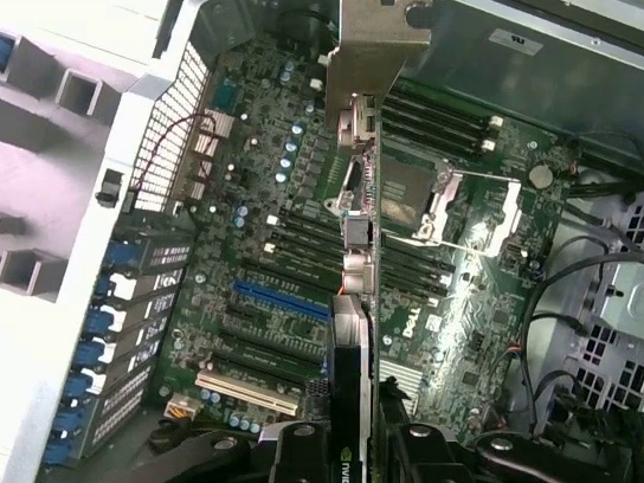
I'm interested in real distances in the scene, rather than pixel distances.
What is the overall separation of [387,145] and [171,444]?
283 mm

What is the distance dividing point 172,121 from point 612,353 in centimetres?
37.2

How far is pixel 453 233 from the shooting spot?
388 millimetres

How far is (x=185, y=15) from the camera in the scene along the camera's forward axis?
0.833ft

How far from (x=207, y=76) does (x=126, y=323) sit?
0.19m

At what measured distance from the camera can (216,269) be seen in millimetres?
390

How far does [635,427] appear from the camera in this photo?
303 mm

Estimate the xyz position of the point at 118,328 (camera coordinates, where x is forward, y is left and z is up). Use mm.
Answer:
(285, 124, -53)

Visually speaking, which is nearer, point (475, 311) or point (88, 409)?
point (88, 409)

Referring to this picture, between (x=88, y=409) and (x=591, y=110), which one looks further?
(x=591, y=110)

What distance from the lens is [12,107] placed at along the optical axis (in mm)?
355

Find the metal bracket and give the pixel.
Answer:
(372,46)

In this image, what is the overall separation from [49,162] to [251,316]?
0.22 m

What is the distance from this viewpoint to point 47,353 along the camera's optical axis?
0.24 meters

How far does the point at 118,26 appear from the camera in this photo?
0.41 metres

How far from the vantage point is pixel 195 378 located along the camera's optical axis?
39.0cm

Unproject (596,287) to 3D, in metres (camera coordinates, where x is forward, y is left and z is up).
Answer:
(0.404, -0.243, -0.040)

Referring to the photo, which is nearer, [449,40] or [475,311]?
[449,40]
